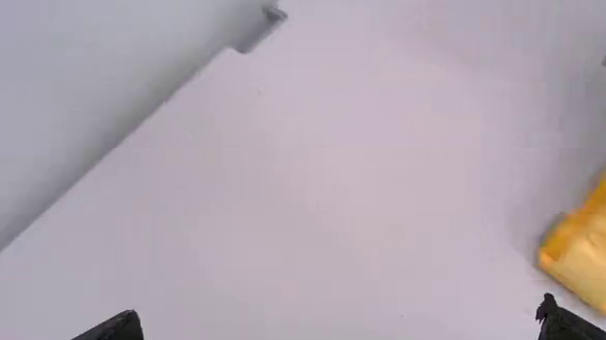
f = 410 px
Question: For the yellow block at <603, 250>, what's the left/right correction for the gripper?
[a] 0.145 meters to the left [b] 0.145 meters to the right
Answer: b

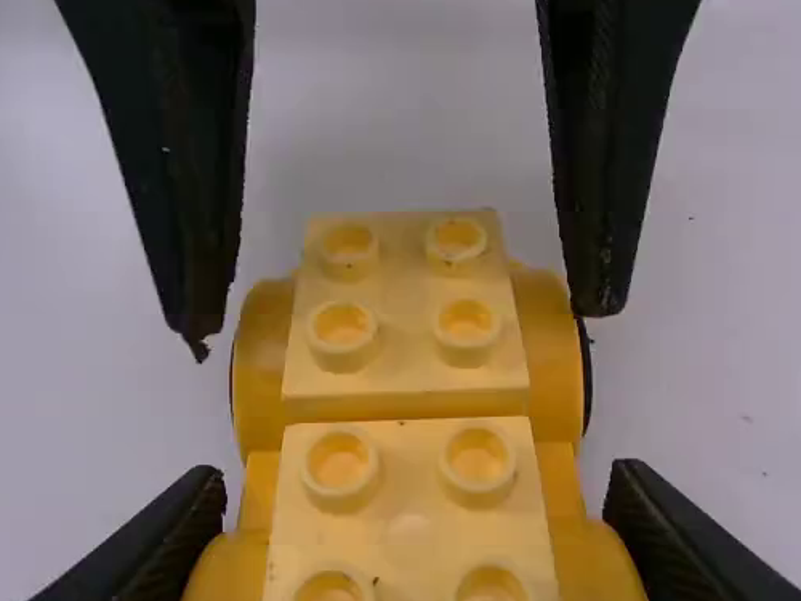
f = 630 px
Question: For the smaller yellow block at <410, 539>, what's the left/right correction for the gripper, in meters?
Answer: 0.002 meters to the left

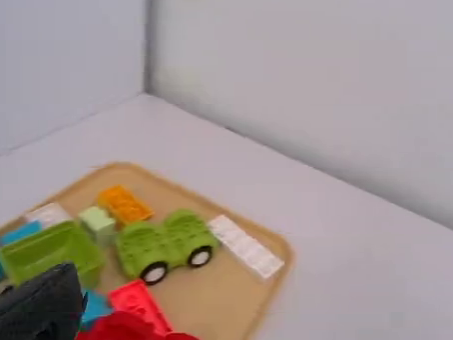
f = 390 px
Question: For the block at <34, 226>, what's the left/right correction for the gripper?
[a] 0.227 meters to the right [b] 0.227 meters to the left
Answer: b

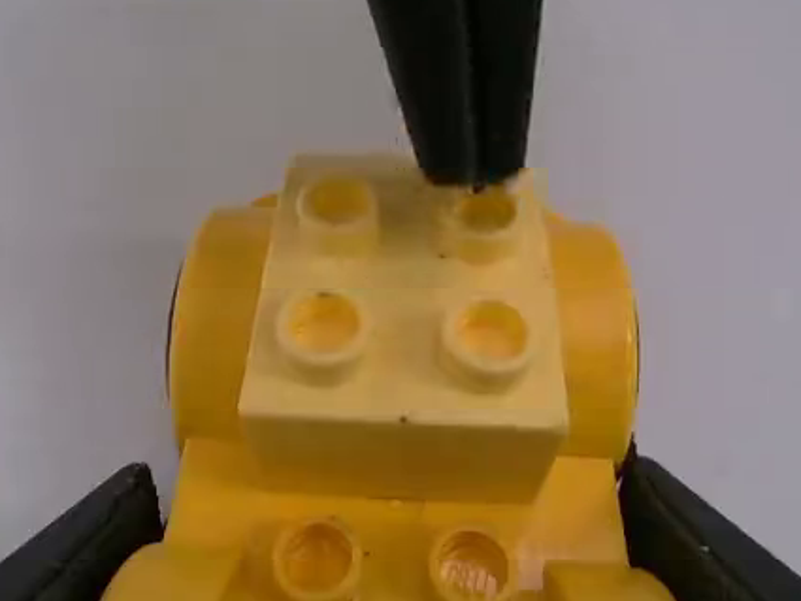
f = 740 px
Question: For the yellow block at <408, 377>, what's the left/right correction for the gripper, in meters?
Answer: 0.002 meters to the right

